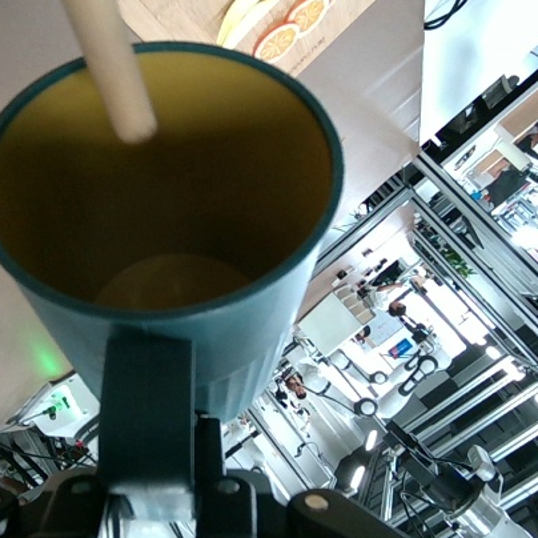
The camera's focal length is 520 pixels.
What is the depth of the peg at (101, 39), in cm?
10.6
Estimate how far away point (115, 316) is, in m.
0.09
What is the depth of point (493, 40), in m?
1.16
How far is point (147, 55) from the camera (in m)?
0.12
